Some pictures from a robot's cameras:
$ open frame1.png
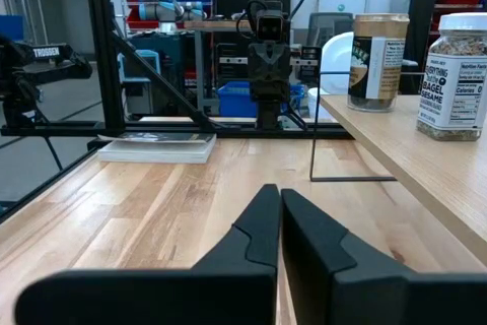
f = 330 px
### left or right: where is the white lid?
Right.

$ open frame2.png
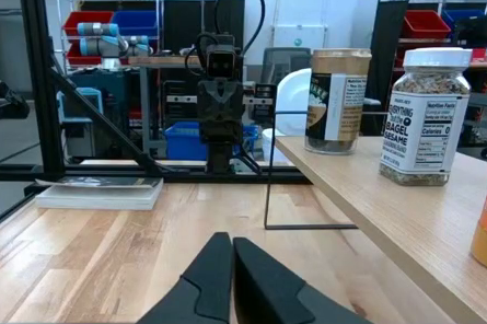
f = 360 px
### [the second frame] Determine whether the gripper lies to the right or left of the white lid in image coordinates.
Left.

